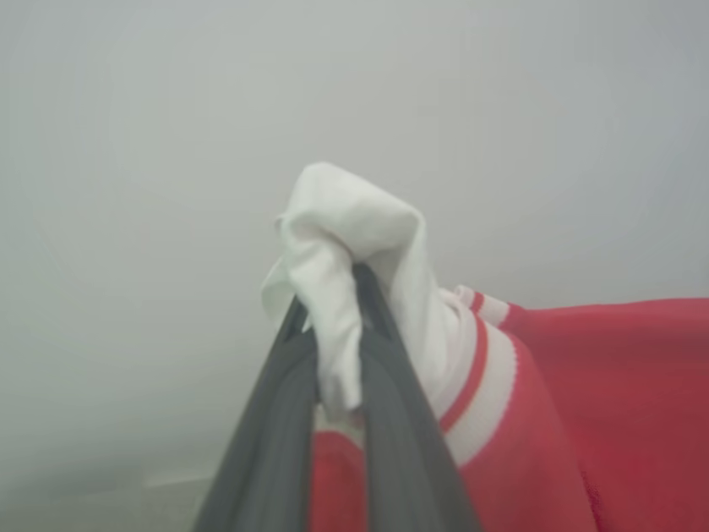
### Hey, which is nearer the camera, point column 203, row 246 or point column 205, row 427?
Point column 203, row 246.

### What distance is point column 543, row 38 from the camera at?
Approximately 47.6 centimeters.

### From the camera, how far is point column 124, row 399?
Approximately 60.6 centimeters.

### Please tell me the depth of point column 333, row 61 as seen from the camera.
Approximately 46.1 centimeters.

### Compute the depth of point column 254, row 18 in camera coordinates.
Approximately 43.3 centimeters.

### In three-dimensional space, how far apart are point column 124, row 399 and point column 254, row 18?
Approximately 54.3 centimeters.

